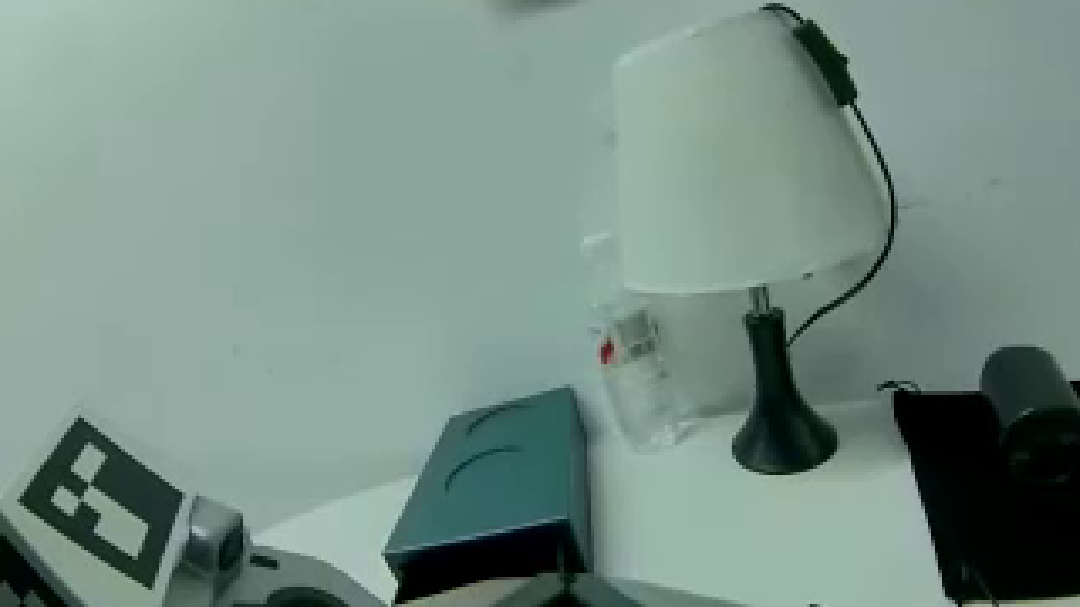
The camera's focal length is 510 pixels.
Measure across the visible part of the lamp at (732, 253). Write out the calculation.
Real size ≈ 18.7 cm
Edge pixels: (630, 285), (888, 206)
Apparent size = sqrt((888 - 630)^2 + (285 - 206)^2) = 270 px
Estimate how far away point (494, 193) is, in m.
0.520
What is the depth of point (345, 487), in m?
0.661
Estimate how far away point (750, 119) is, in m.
0.294
